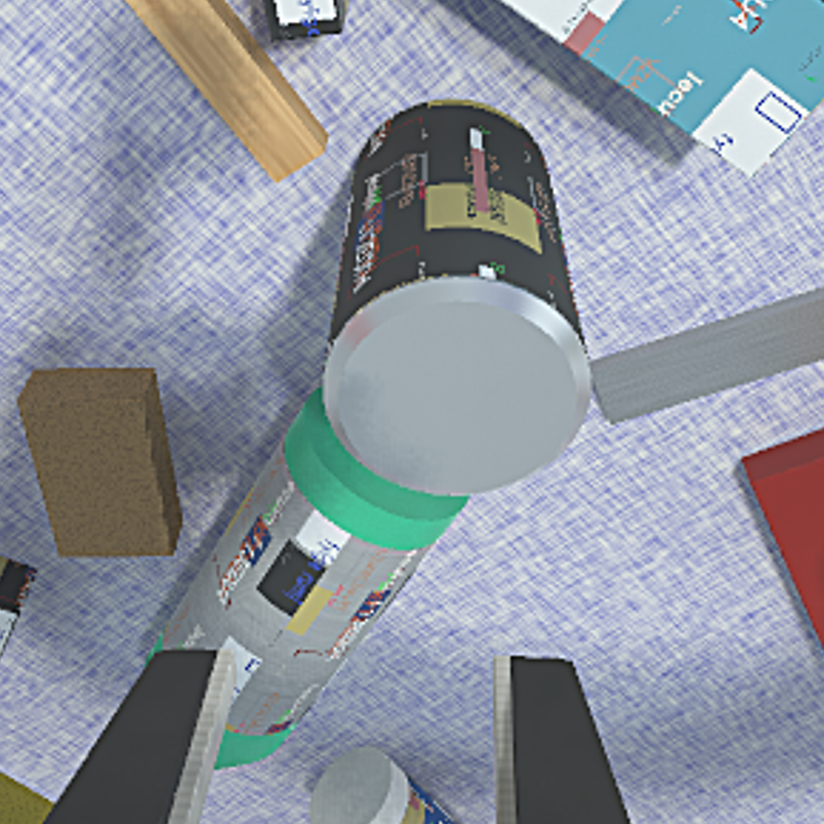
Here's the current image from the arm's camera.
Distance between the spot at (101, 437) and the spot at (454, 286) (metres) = 0.200
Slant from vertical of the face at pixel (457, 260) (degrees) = 0
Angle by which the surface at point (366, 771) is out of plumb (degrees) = 0
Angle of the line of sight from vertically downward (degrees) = 37
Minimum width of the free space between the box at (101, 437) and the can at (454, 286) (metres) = 0.098
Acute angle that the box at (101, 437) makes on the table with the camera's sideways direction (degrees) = 89
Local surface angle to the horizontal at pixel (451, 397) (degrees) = 0
